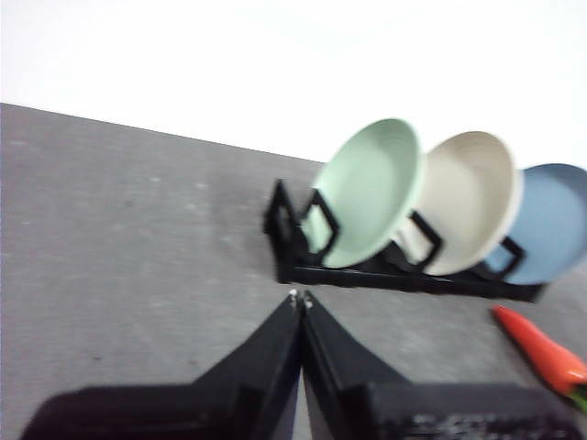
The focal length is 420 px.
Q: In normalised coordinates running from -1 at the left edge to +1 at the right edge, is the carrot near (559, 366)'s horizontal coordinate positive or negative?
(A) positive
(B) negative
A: A
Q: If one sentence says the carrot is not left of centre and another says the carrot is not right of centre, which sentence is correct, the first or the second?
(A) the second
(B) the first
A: B
